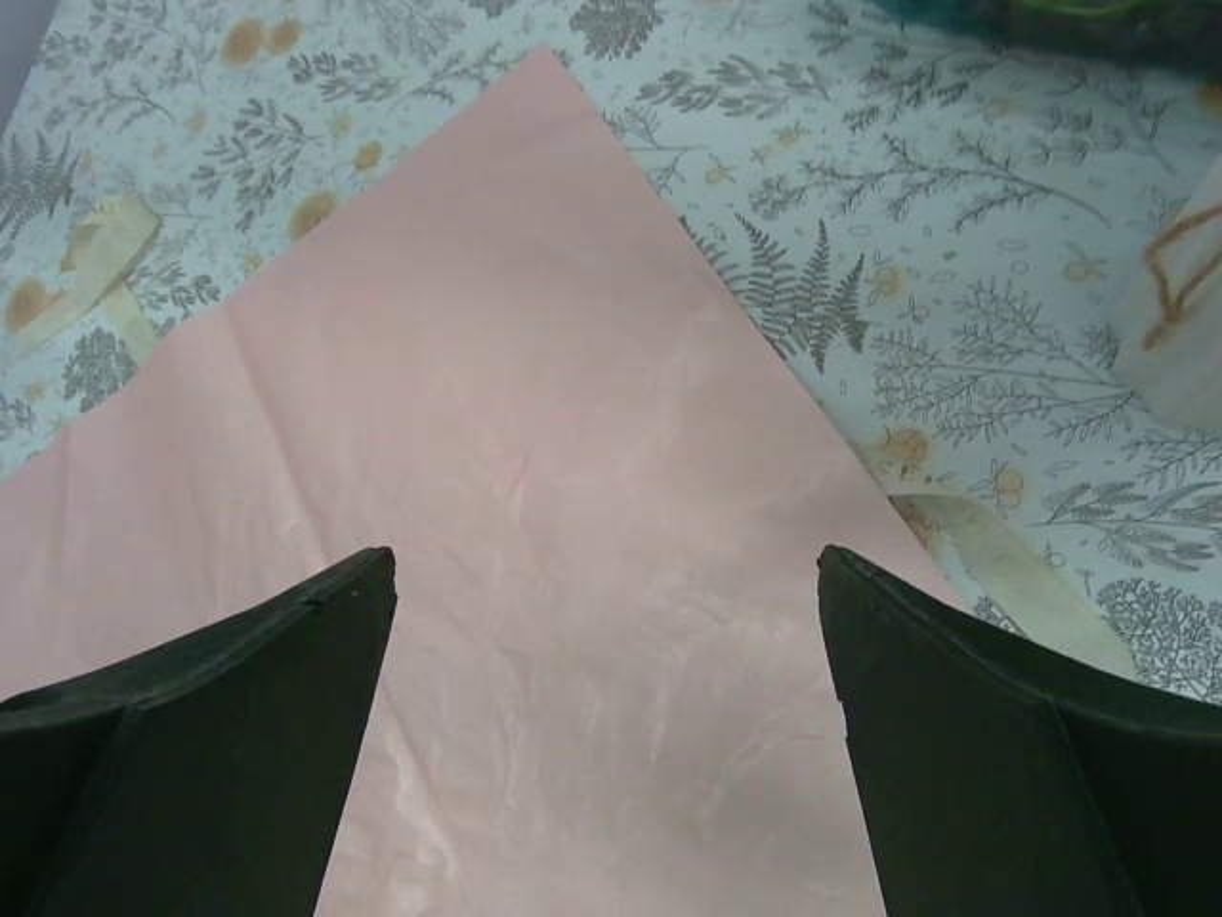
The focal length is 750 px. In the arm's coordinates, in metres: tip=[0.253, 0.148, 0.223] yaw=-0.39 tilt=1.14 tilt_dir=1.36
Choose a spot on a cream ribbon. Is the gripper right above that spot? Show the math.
Cream ribbon: at (1016, 577)
Spot straight below the gripper: (771, 609)
Error right in the picture ≈ 0.100 m
Error up in the picture ≈ 0.012 m
Picture right, in the arm's axes = (cos(yaw), sin(yaw)) = (cos(-0.39), sin(-0.39)) = (0.925, -0.380)
Picture up, in the arm's axes = (-sin(yaw), cos(yaw)) = (0.380, 0.925)
Move = error right × picture right + error up × picture up = 0.100 × (0.925, -0.380) + 0.012 × (0.380, 0.925) = (0.097, -0.027) m
Target = tip + move = (0.253, 0.148) + (0.097, -0.027) = (0.350, 0.121) m
Distance to move = √(0.097² + (-0.027)²) = 0.101 m
Lined up (within 0.02 m)? 0.101 ≥ 0.02, so no
